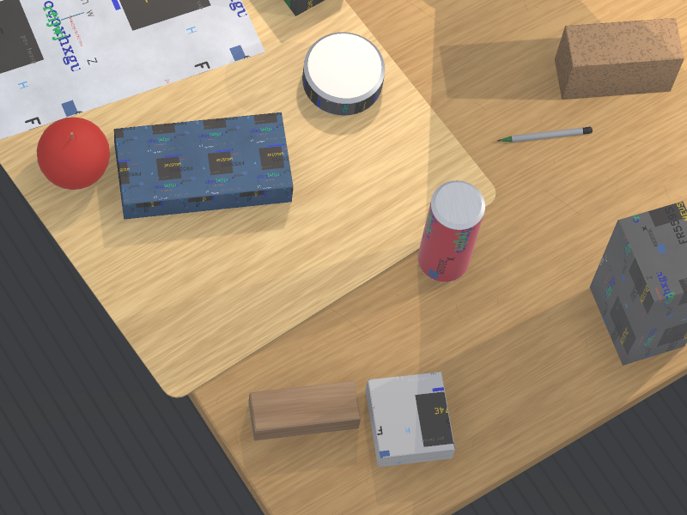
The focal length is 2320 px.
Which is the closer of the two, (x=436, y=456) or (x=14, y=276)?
(x=436, y=456)

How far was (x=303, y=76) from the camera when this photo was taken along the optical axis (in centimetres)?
242.3

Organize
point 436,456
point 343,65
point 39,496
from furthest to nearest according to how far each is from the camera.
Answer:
point 39,496, point 343,65, point 436,456

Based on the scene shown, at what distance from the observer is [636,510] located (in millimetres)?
3119

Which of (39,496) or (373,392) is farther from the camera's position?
(39,496)

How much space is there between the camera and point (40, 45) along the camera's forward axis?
8.002 feet

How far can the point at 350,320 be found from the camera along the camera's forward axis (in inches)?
92.04

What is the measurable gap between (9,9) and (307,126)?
0.34 m

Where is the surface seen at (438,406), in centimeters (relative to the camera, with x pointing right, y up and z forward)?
(9.3, -14.6, 227.6)

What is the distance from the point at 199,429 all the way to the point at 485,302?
85.6 centimetres

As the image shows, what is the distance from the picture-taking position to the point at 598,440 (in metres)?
3.16

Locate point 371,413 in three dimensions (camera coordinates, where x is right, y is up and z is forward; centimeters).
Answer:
(2.7, -15.3, 228.1)

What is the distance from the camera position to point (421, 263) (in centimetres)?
235.2

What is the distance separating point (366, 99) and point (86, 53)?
0.30m

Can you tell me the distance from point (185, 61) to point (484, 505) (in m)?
0.93

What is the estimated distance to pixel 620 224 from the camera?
2224mm

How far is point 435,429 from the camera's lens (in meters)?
2.27
